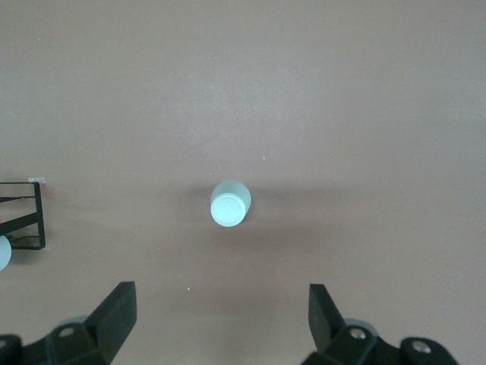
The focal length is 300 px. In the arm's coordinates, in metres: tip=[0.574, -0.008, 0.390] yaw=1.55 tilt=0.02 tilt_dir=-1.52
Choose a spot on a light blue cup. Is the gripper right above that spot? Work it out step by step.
Light blue cup: pixel (230, 197)
Going straight down, the gripper lands at: (239, 198)
Gap right in the picture ≈ -0.014 m
Gap up in the picture ≈ 0.002 m
Picture right, in the arm's axes = (cos(yaw), sin(yaw)) = (cos(1.55), sin(1.55)) = (0.021, 1.000)
Picture up, in the arm's axes = (-sin(yaw), cos(yaw)) = (-1.000, 0.021)
Move = gap right * picture right + gap up * picture up = -0.014 * (0.021, 1.000) + 0.002 * (-1.000, 0.021) = (-0.002, -0.014) m
New position = tip + move = (0.574, -0.008) + (-0.002, -0.014) = (0.572, -0.022) m
Distance to move = sqrt((-0.002)^2 + (-0.014)^2) = 0.014 m
Lined up (within 0.02 m)? 0.014 < 0.02, so yes
